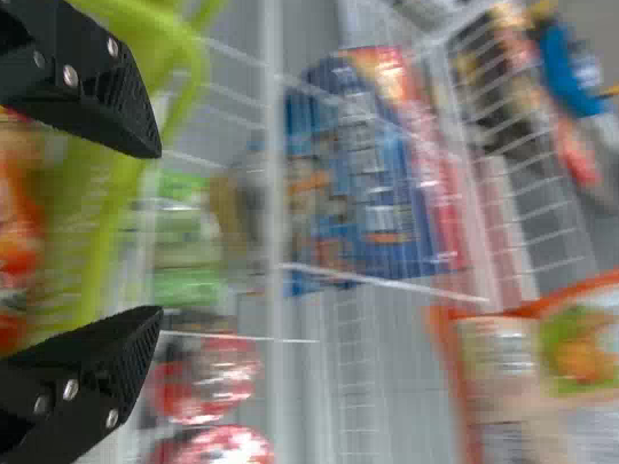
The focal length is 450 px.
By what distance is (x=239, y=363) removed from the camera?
0.628m

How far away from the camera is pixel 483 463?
1.058 feet

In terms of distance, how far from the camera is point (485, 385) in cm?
32.6

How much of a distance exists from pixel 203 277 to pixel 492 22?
1.111 m

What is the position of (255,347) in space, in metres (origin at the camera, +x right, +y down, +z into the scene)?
(-0.078, 0.167, 0.654)

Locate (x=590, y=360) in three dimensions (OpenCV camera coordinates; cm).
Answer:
(18.8, 8.6, 29.4)

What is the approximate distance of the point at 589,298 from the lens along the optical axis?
1.046ft

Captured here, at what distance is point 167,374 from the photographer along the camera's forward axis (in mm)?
659

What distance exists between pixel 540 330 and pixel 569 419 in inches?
2.52

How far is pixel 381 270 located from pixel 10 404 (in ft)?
1.244

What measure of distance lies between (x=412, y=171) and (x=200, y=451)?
425 millimetres

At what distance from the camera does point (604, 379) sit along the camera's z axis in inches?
11.25

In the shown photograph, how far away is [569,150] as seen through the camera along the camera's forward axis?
127.8cm

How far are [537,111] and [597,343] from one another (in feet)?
3.224

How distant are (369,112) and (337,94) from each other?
0.137 feet

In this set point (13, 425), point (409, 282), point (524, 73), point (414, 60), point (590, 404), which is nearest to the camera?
point (13, 425)

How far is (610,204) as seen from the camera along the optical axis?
4.974 feet

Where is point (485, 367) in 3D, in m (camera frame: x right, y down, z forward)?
(0.131, 0.101, 0.330)

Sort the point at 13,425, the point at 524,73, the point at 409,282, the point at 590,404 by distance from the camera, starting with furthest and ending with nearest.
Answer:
the point at 524,73, the point at 409,282, the point at 590,404, the point at 13,425

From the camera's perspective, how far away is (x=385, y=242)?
1.511ft

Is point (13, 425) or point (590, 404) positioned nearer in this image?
point (13, 425)

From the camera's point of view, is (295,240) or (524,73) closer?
(295,240)

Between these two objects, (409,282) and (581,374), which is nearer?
(581,374)
